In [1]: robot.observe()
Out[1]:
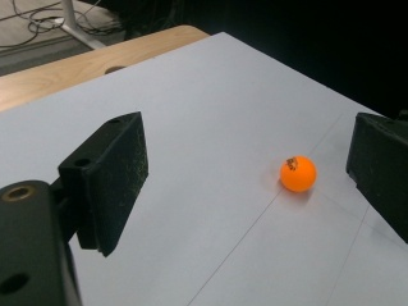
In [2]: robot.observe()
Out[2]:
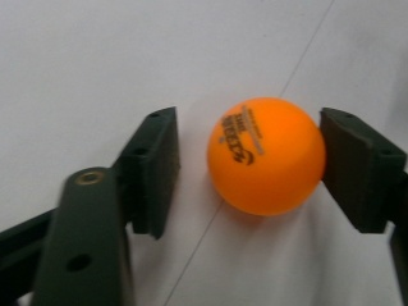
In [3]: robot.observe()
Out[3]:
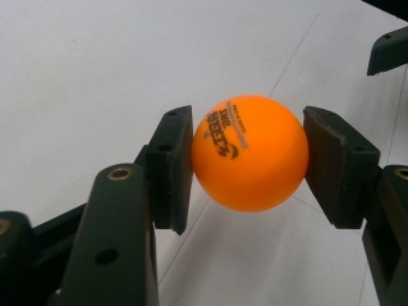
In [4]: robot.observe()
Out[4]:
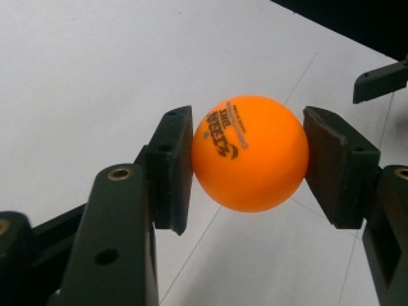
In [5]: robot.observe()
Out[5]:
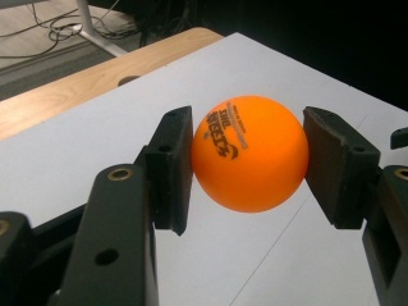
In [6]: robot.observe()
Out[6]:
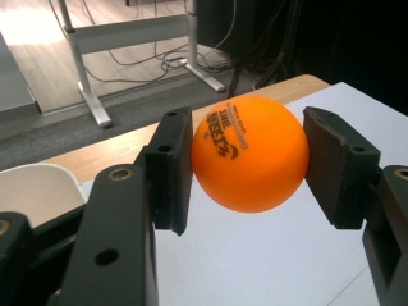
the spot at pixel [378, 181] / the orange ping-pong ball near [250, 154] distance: 3.9 centimeters.
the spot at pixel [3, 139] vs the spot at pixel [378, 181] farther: The spot at pixel [3, 139].
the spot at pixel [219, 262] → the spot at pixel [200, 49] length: 237.2 centimeters.
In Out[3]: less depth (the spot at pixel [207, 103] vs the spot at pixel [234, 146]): The spot at pixel [234, 146].
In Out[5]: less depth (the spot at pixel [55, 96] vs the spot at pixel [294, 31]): The spot at pixel [55, 96].
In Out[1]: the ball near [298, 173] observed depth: 28.9 centimeters.
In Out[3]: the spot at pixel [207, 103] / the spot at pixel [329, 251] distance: 11.4 centimeters.
